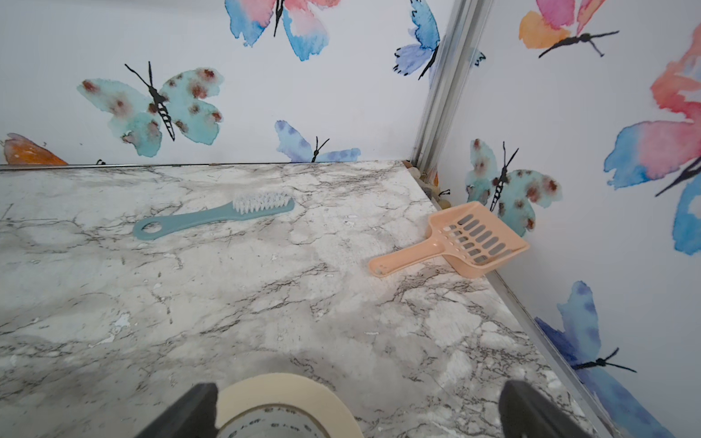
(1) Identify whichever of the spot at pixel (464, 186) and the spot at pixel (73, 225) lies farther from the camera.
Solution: spot at pixel (464, 186)
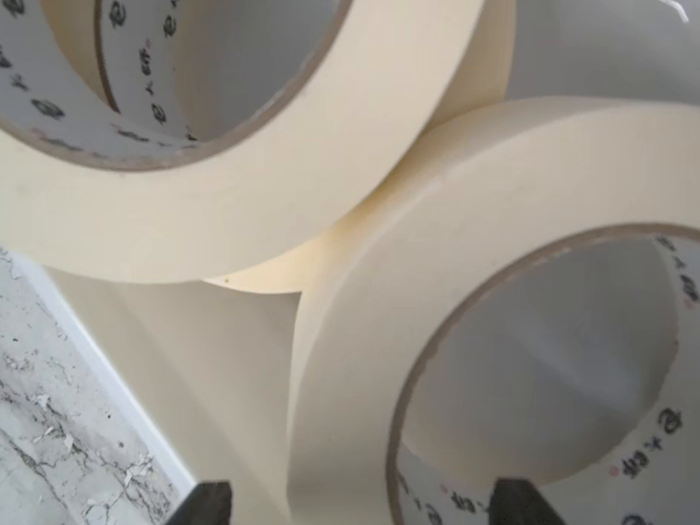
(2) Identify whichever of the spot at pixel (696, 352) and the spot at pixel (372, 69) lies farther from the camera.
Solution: spot at pixel (696, 352)
